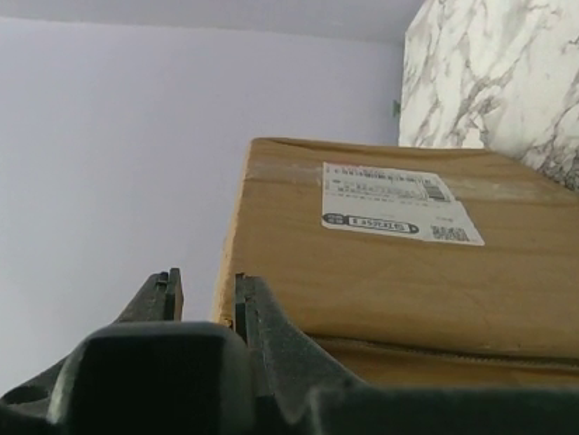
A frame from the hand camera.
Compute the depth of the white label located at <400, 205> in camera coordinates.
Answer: ~32.9 cm
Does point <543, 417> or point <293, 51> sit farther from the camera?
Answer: point <293, 51>
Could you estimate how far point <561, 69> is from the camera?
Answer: ~39.1 cm
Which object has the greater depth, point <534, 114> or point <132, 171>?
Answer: point <132, 171>
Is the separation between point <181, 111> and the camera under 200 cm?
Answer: yes
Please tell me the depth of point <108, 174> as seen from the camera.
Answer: ~83.6 cm
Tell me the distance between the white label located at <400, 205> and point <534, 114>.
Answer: ~16.2 cm
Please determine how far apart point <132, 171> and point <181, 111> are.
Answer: ~12.3 cm
